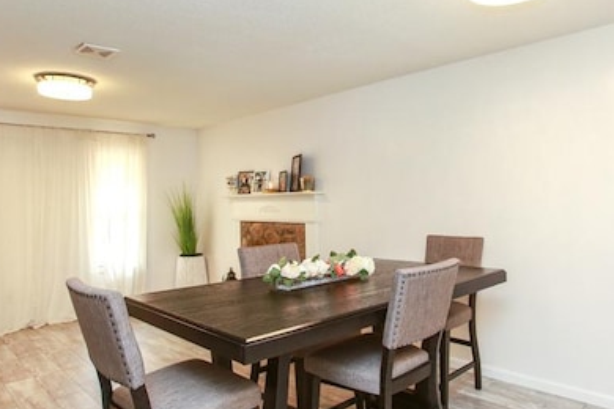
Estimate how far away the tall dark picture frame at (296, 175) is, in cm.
452.3
